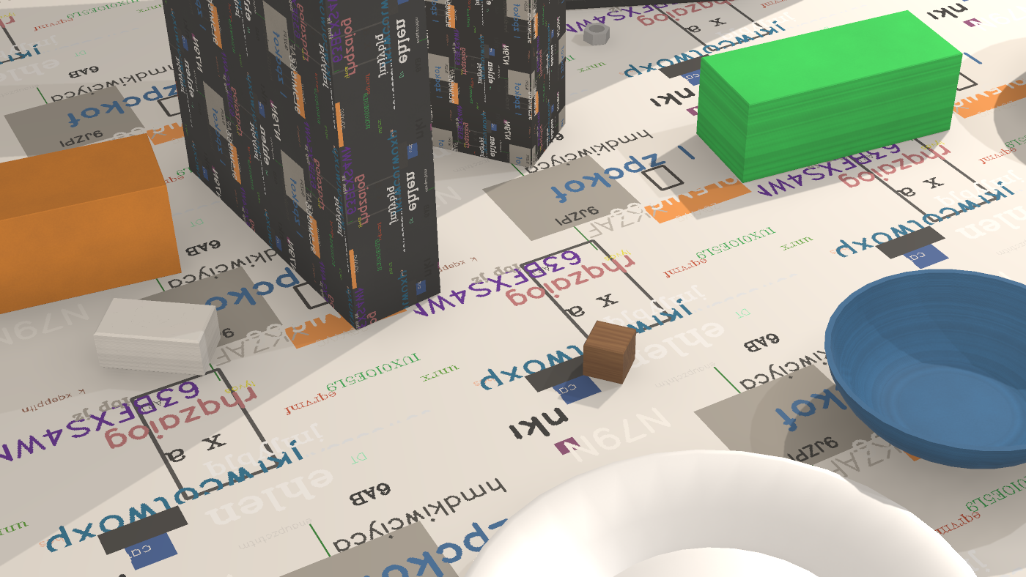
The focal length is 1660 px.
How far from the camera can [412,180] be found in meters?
0.867

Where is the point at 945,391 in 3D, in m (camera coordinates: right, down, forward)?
(0.221, 0.052, 0.847)

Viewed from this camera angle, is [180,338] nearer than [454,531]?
No

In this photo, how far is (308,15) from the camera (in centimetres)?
79.6

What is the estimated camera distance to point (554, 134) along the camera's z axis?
41.08 inches

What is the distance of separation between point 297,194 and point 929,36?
41.2cm

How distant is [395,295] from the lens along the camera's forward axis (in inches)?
35.52

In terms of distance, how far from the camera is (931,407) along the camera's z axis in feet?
2.747

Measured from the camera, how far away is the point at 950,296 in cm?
86.8

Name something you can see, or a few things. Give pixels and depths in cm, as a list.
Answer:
- block (827, 94): 98.9 cm

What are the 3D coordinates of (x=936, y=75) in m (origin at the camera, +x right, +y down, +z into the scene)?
(0.259, -0.130, 1.014)

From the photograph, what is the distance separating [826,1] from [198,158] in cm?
46.8

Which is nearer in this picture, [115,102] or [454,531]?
[454,531]

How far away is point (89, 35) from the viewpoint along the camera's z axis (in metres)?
1.160

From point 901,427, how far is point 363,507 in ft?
0.839

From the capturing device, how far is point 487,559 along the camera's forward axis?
74.3 centimetres

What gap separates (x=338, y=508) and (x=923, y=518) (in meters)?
0.277
